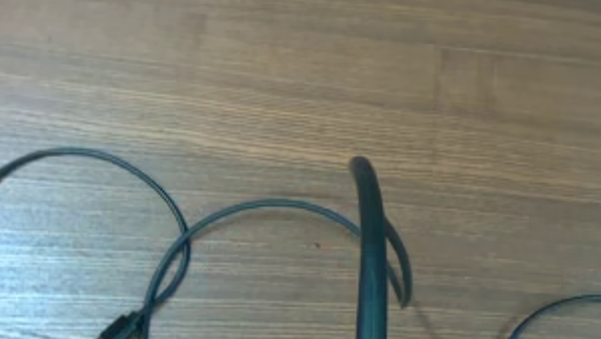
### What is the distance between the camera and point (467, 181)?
I'd estimate 42.4 cm.

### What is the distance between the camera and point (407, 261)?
I'd estimate 40.1 cm.

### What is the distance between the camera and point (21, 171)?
I'd estimate 41.4 cm.

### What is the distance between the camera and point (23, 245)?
I'd estimate 39.7 cm.

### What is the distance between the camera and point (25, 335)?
I'd estimate 37.9 cm.

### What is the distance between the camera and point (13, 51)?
I'd estimate 44.3 cm.

